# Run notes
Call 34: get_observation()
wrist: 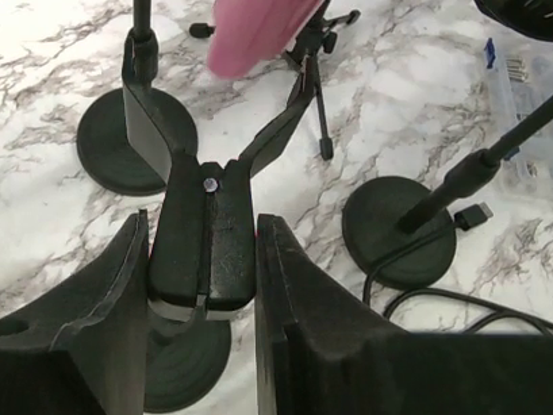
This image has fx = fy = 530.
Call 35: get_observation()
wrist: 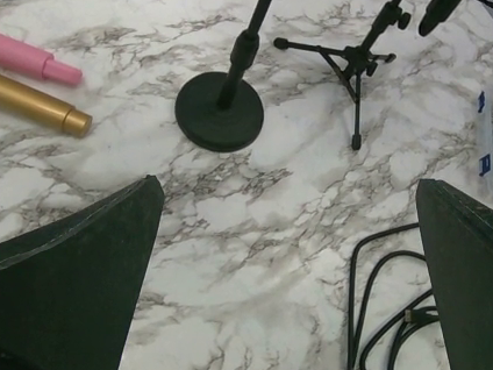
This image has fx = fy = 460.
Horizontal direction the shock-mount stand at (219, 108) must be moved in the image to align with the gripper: right.
